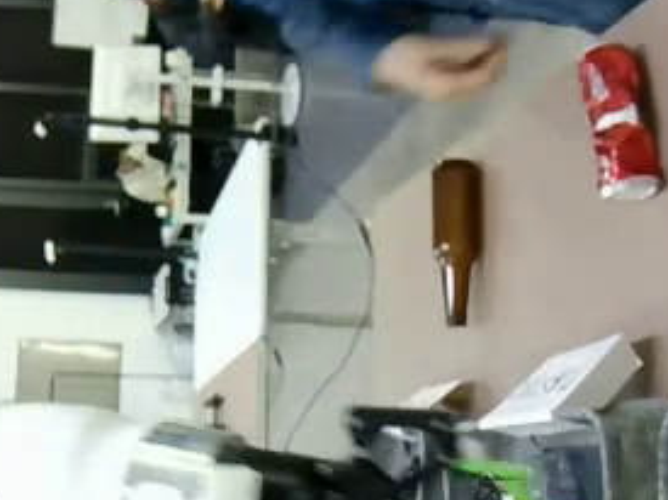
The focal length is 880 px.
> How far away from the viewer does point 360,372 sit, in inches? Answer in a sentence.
The distance between the lens and point 360,372 is 92 in.
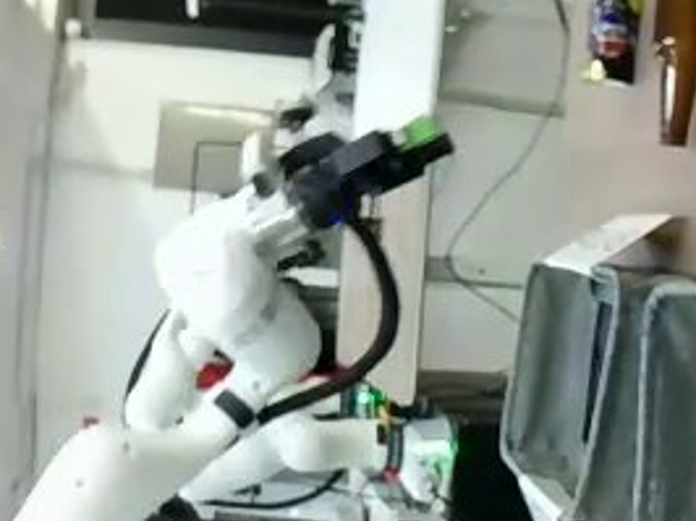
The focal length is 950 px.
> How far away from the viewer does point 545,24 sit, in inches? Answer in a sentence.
The distance between the lens and point 545,24 is 81 in.
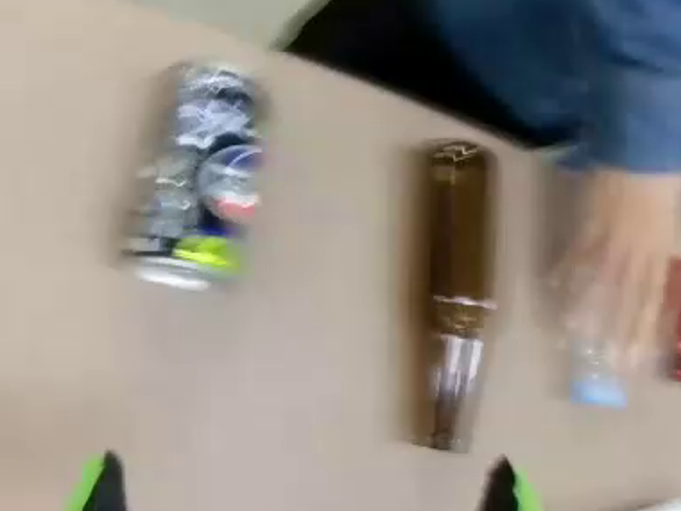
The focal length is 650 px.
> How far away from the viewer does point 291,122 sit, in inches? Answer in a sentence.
The distance between the lens and point 291,122 is 16 in.
